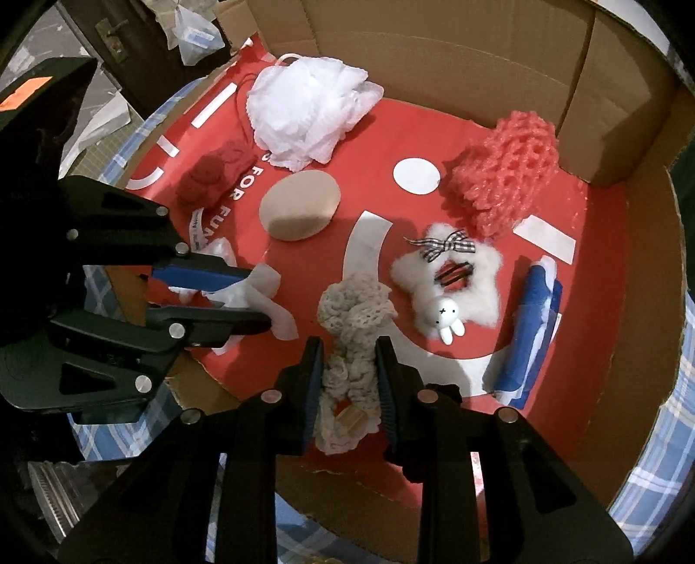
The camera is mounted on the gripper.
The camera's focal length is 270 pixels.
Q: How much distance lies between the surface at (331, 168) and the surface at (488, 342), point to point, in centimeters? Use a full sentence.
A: The surface at (488, 342) lies at a distance from the surface at (331, 168) of about 15.2 centimeters.
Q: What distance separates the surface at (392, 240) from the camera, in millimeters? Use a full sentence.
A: The camera sees the surface at (392, 240) at a depth of 154 millimeters.
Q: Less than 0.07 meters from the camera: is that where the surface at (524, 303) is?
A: No
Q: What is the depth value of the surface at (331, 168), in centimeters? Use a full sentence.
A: The surface at (331, 168) lies at roughly 18.1 centimeters from the camera.
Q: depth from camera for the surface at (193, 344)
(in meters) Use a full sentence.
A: From where the picture was taken, the surface at (193, 344) is about 0.102 meters away.
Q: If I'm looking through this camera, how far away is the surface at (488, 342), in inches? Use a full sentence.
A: The estimated depth of the surface at (488, 342) from the camera is 4.9 inches.
